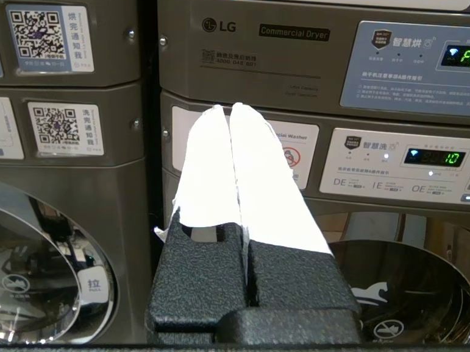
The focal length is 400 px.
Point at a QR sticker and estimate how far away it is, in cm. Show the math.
Position in the image: (64, 122)
Opposite edges: (33, 129), (100, 127)
Span in the image = sqrt((100 - 33)^2 + (129 - 127)^2) = 67 px
Physical span ≈ 9.7 cm
Distance from the camera = focal length * physical span / span in the image = 400 * 9.7 / 67 = 57.9 cm
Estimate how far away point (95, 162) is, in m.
0.60
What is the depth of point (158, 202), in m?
0.69
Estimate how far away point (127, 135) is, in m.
0.59
